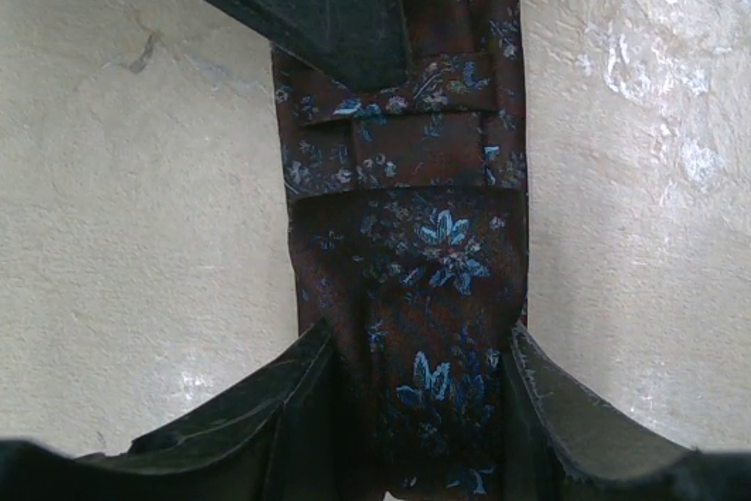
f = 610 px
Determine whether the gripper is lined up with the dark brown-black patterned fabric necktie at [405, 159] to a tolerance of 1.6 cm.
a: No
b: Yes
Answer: a
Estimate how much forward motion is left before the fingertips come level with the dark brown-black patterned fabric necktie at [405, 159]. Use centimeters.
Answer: 2.3 cm
